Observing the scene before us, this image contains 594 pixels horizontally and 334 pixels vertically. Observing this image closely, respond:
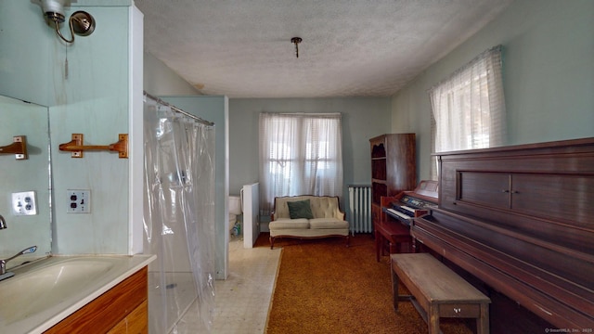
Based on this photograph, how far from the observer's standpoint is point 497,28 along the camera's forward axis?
1.95 meters

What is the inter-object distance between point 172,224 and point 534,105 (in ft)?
8.89

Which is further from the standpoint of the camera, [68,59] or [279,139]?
[279,139]

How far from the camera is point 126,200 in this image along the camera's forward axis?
1.17 m

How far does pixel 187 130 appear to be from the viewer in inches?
79.5

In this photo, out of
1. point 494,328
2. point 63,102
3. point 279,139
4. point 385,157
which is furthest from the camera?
point 279,139

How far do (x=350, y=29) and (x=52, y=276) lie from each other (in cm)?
253

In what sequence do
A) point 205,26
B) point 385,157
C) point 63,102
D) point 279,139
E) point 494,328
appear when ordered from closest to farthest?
point 63,102 < point 494,328 < point 205,26 < point 385,157 < point 279,139

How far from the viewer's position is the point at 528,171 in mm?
1191

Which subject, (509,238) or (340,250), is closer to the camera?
(509,238)

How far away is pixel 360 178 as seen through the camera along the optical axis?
4.35 metres

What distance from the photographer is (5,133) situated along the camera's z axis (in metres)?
1.06

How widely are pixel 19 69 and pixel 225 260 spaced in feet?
7.19

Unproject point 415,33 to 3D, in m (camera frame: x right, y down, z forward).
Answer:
(1.09, -1.23, 2.20)

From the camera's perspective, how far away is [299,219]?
377 cm

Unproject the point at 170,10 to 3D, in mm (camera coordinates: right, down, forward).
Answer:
(-977, -1206, 1840)

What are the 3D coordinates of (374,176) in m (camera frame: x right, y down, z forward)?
(1.30, 0.16, 4.01)

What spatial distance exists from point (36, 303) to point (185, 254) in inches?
40.9

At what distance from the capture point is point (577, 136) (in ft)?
4.53

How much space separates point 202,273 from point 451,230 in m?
1.97

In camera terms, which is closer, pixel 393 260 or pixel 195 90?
pixel 393 260

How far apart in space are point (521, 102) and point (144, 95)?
2604 millimetres

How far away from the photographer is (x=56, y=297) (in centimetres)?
90
